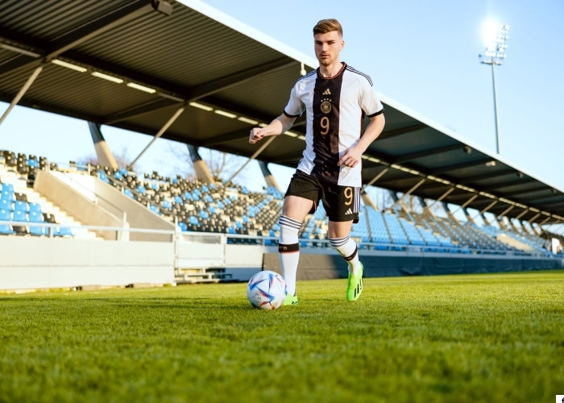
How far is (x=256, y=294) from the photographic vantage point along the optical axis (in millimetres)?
4438

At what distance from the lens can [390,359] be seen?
2.07 m

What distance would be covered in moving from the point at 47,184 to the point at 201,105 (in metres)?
5.92

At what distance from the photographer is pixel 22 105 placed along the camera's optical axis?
19.5 m

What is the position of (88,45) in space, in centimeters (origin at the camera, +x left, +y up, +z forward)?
(520, 418, 1492)

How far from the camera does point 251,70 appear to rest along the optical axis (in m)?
16.5

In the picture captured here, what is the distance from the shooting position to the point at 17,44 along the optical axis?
1428 centimetres

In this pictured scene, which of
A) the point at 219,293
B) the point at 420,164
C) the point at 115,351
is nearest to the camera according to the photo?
the point at 115,351

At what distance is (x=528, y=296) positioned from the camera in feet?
19.4

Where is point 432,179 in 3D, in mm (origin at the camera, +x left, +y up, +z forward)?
(-9227, 1360, 34156)

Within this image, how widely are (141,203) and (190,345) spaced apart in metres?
16.5

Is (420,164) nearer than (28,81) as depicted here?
No

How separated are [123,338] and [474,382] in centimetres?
188

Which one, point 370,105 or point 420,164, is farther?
point 420,164

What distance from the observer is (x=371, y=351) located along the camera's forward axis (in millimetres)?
2260

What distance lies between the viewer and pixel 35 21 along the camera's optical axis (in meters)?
13.4

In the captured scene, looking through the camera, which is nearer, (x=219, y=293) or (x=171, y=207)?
(x=219, y=293)

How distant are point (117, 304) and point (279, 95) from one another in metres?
14.5

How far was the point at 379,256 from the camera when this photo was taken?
20.7 meters

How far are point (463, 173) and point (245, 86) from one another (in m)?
18.7

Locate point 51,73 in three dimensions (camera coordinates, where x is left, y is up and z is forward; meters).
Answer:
(7.06, 3.91, 17.02)

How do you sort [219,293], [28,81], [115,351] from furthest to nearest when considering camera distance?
[28,81], [219,293], [115,351]

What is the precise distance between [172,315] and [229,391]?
2658 mm
